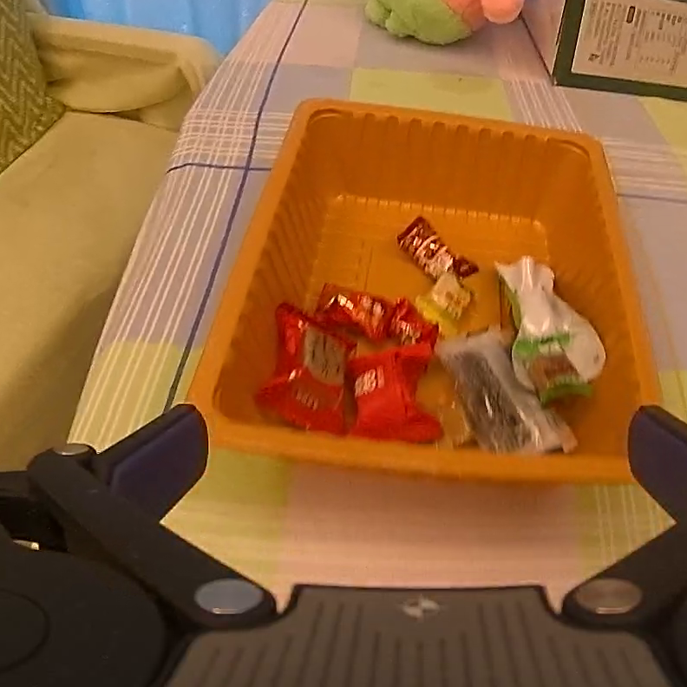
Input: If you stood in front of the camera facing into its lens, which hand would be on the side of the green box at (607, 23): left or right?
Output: left
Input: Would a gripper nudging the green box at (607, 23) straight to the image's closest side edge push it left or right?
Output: right
